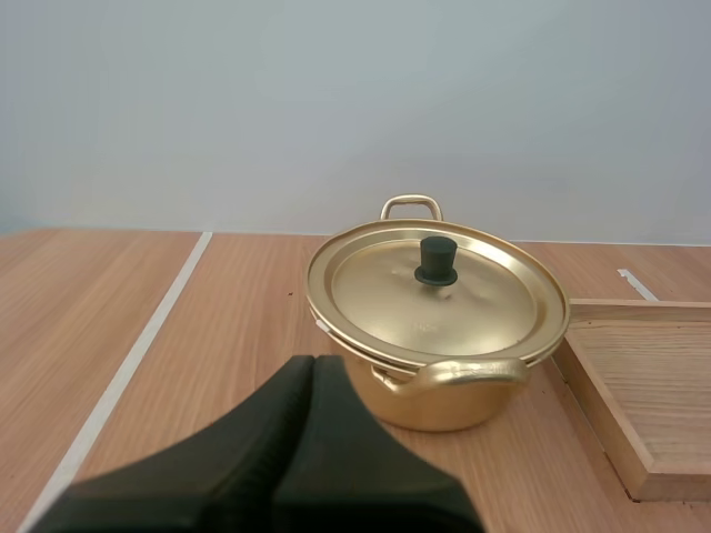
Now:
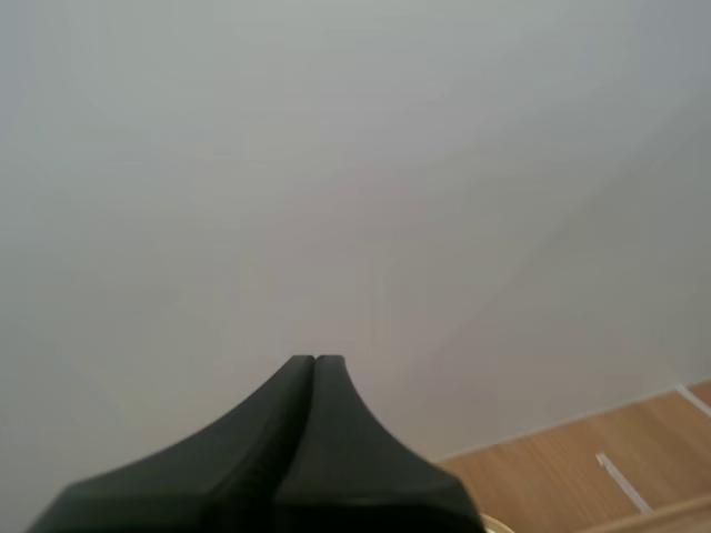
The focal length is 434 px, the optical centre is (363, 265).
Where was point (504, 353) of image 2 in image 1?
[557, 107]
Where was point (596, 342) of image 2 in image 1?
[664, 137]
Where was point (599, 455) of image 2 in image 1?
[621, 270]
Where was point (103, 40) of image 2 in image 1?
out of view
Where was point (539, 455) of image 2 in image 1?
[552, 258]
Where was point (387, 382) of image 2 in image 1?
[411, 94]
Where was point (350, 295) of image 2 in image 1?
out of view
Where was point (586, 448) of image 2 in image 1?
[607, 262]
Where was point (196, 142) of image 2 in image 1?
out of view
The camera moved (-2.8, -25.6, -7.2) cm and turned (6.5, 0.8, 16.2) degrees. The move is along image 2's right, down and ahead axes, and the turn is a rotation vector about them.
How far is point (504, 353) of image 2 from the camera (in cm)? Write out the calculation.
In image 1: (557, 107)
Lens distortion: small
Corrected for the turn = (557, 107) rotated by (-6.5, -0.8, -16.2) degrees = (500, 117)
Shift in y = 117 - 353 = -236 px
Pixels from centre = 117 - 265 = -148 px
Depth = (focal length * move down - pixels from centre * move ahead) / shift = (434 * (-25.6) - (-148) * (-7.2)) / (-236) = (-11110.4 - 1065.6) / (-236) = -12176 / (-236) = 51.6 cm
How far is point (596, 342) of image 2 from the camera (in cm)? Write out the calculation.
In image 1: (664, 137)
Lens distortion: small
Corrected for the turn = (664, 137) rotated by (-6.5, -0.8, -16.2) degrees = (606, 116)
Shift in y = 116 - 342 = -226 px
Pixels from centre = 116 - 265 = -149 px
Depth = (focal length * move down - pixels from centre * move ahead) / shift = (434 * (-25.6) - (-149) * (-7.2)) / (-226) = (-11110.4 - 1072.8) / (-226) = -12183.2 / (-226) = 53.9 cm
